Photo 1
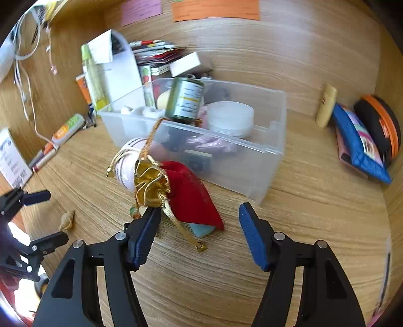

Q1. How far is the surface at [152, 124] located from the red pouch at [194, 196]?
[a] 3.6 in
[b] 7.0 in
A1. [a]

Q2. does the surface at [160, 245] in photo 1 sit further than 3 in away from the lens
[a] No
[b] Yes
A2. [b]

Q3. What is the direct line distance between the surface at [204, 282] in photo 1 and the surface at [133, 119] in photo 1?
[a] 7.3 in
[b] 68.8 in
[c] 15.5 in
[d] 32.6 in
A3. [a]

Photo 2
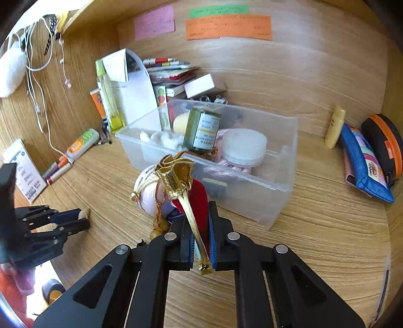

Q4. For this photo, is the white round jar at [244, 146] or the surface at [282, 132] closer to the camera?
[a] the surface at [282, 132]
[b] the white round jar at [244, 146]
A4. [b]

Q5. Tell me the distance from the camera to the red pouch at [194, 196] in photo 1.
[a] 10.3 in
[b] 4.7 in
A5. [b]

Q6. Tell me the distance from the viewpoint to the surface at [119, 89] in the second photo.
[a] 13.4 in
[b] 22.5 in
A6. [a]

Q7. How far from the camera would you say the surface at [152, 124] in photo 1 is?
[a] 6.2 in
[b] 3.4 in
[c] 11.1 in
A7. [a]

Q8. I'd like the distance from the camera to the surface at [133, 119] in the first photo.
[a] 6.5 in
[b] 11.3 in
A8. [a]

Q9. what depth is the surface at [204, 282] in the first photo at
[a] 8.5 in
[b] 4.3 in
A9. [b]

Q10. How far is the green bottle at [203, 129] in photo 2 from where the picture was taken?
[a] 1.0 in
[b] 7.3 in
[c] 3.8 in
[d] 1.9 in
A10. [b]

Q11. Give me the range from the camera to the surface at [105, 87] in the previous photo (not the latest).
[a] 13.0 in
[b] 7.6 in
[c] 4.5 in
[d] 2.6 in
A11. [a]

